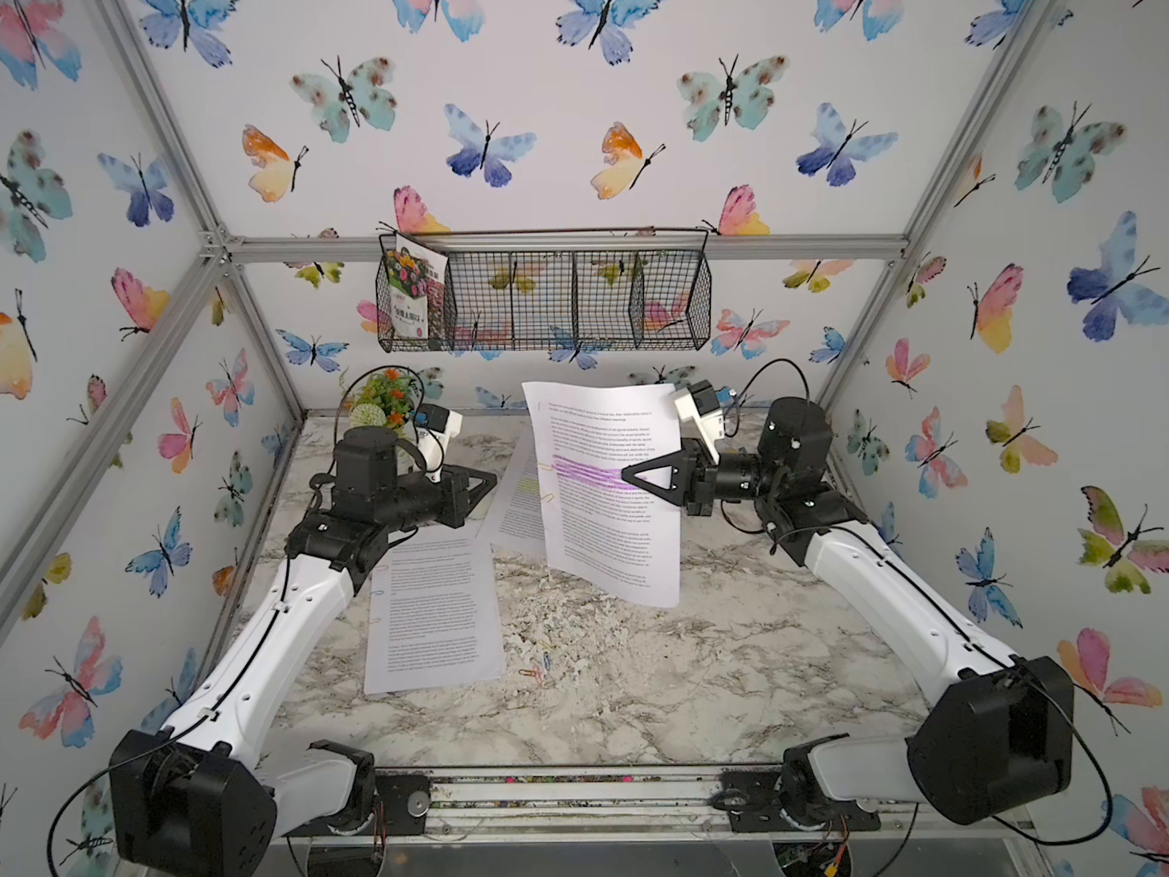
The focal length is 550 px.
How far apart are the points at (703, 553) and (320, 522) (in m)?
0.703
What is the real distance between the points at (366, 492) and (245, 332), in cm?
68.6
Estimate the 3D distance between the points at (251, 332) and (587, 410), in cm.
75.1
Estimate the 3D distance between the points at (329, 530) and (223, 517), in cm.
58.6
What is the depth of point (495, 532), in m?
1.025
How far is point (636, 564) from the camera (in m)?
0.721
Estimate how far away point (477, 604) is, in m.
0.944
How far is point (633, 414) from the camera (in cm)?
65.0
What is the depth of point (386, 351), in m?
0.961
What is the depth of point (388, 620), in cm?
92.5
